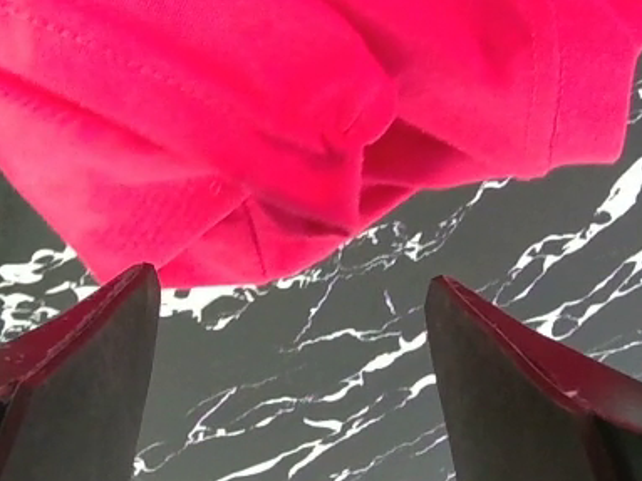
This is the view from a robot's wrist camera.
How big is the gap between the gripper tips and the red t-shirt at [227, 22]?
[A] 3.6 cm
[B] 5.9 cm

B

